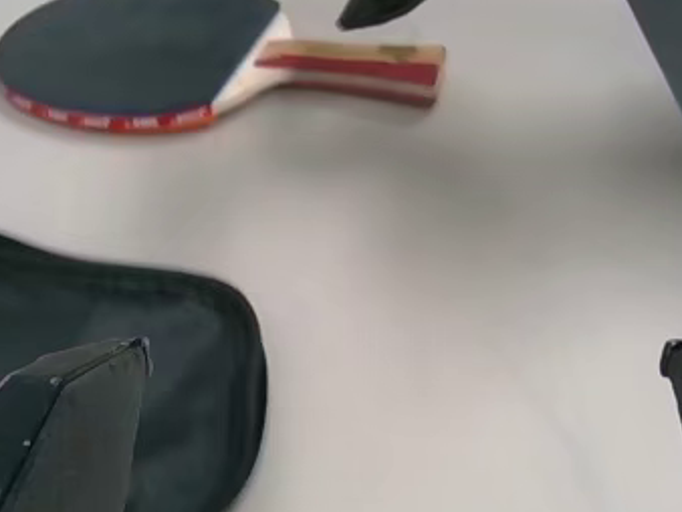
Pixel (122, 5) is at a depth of 0.481 m.
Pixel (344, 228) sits 0.343 m from the camera.
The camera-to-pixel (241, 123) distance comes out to 0.401 m.
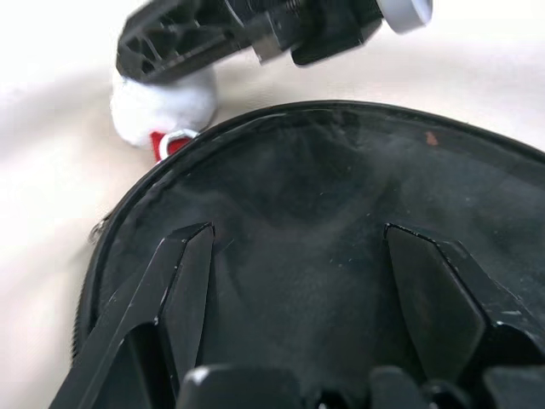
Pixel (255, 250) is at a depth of 0.109 m.
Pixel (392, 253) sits 0.101 m from the camera.
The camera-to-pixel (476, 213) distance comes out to 0.118 m.
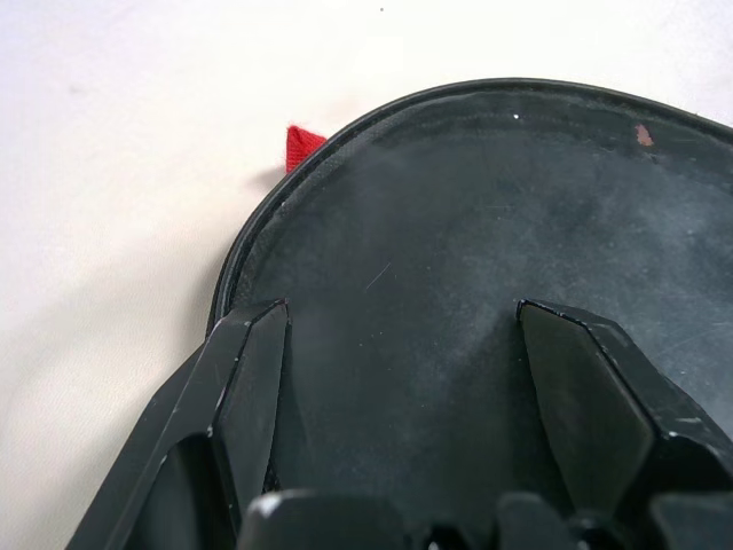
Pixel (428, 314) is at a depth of 0.107 m.
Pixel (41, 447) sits 0.098 m from the camera.
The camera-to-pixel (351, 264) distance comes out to 0.114 m.
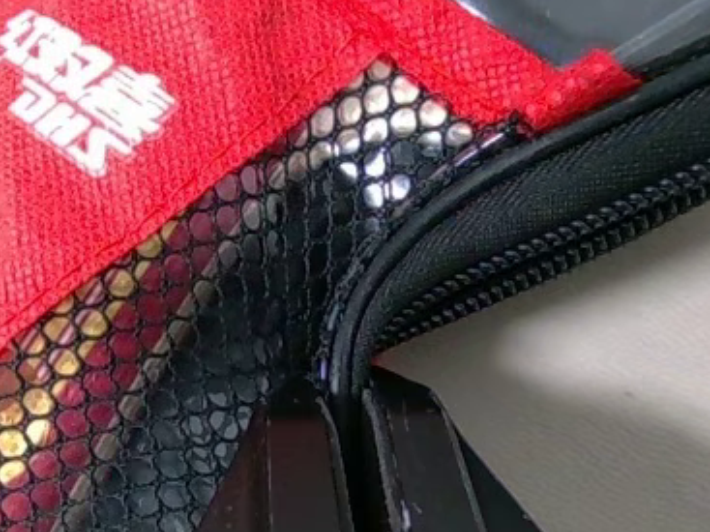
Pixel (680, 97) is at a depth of 0.086 m.
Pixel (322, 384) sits 0.086 m from the camera.
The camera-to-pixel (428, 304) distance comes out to 0.094 m.
